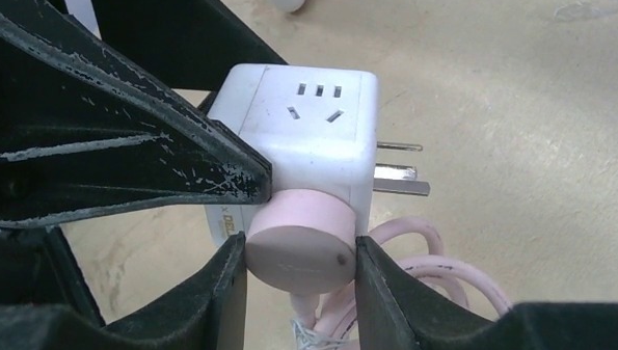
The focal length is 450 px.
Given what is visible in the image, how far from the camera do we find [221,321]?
0.285ft

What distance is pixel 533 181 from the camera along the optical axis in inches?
9.39

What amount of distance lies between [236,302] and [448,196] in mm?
181

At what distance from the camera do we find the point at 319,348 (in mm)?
160

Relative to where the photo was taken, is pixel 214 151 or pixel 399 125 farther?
pixel 399 125

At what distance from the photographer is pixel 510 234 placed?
23.5 cm

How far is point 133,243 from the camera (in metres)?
0.390

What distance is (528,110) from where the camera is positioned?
0.254 metres

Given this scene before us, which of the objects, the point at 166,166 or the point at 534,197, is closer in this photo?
the point at 166,166

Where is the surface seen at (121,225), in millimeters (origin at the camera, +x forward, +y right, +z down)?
(407, -170, 46)

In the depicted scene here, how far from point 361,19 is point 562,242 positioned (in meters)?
0.217

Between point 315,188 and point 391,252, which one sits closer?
point 315,188

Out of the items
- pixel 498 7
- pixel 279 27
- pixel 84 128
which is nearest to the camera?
pixel 84 128

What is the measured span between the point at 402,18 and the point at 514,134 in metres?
0.128

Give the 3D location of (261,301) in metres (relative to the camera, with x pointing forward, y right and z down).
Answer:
(0.300, -0.032, 0.083)

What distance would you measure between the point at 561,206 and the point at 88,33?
0.222 m

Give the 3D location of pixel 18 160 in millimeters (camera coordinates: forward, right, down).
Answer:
(124, -80, -4)

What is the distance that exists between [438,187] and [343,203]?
142 millimetres

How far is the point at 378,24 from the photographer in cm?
33.7

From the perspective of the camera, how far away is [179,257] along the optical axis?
355 millimetres

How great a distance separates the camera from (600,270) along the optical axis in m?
0.209

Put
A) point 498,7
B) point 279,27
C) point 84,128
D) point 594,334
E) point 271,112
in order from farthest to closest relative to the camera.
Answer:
point 279,27 > point 498,7 > point 271,112 > point 84,128 > point 594,334

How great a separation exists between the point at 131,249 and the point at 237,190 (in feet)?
0.963
